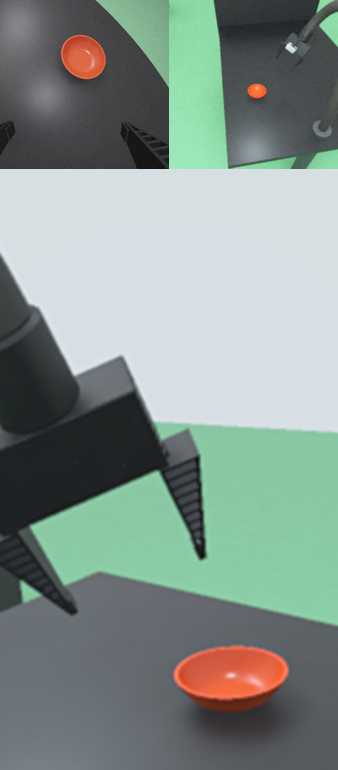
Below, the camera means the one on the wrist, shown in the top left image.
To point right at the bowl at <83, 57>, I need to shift 0.9 in right and 2.3 in up.
